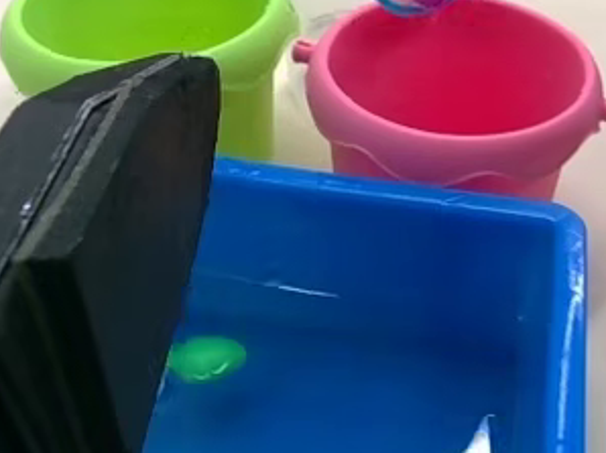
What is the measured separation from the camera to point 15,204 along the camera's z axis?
0.067 meters

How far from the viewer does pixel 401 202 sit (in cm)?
26.0

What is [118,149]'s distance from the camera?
2.78 inches

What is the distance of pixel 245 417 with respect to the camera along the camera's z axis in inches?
10.83

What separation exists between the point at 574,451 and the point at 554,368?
0.077 feet

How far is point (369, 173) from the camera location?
0.281 m

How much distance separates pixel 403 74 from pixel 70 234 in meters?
0.299

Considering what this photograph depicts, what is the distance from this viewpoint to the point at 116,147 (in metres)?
0.071

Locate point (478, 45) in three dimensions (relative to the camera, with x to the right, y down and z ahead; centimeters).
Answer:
(7.7, -7.9, 34.2)

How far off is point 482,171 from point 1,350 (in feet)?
0.718

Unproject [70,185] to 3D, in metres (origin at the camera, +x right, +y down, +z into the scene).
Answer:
(-0.018, -0.003, 0.068)

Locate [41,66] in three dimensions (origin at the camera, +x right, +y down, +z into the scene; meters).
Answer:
(-0.094, -0.059, 0.305)

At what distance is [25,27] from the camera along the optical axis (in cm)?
33.0

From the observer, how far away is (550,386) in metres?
0.208

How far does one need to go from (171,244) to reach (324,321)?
0.222 meters

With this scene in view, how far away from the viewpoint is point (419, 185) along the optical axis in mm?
264
